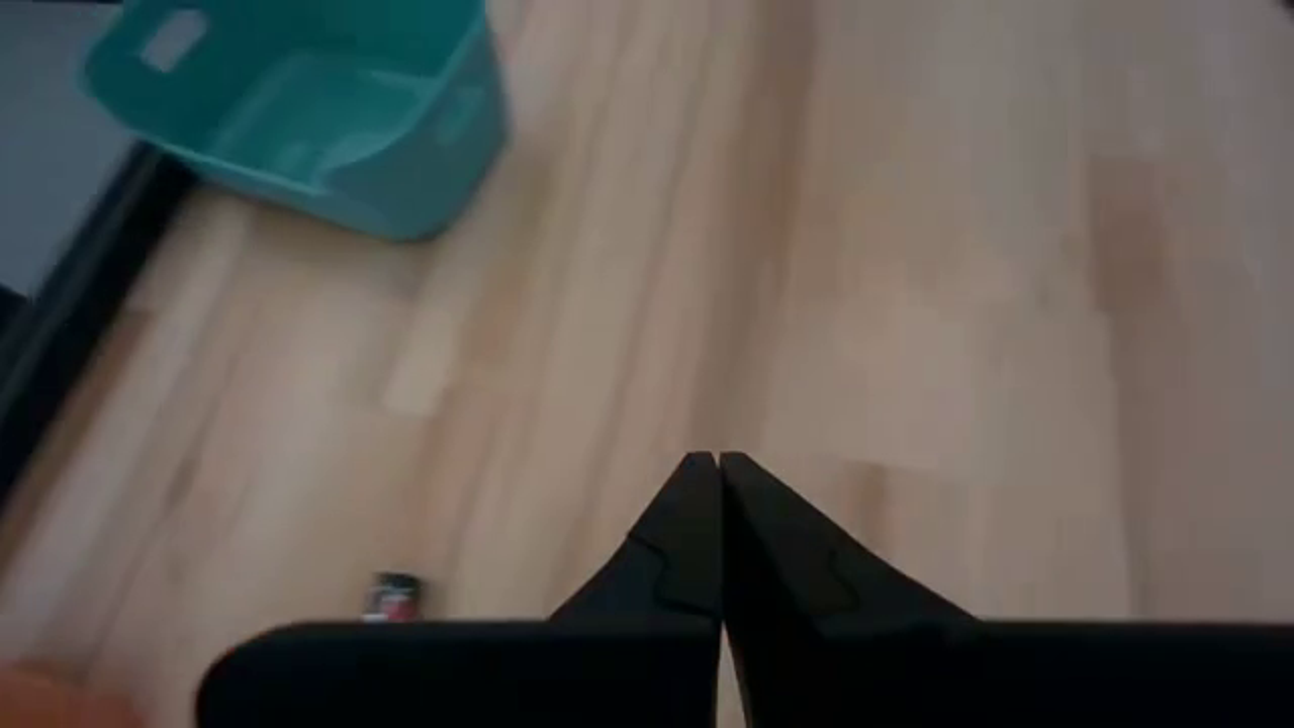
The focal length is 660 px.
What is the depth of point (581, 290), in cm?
25.1
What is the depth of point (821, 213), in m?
0.25
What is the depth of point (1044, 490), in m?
0.20
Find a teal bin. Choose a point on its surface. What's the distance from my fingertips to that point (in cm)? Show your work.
Where the fingertips would meet: at (712, 484), depth: about 11.0 cm
Teal bin: at (326, 102), depth: about 30.5 cm
Forward = object depth - fingertip depth = 30.5 - 11.0 = 19.5 cm
Right of the fingertips: about -16.3 cm
Down from the fingertips: about -14.5 cm
Total distance = sqrt(forward^2 + right^2 + down^2) = sqrt(19.5^2 + (-16.3)^2 + (-14.5)^2) = 29.3 cm
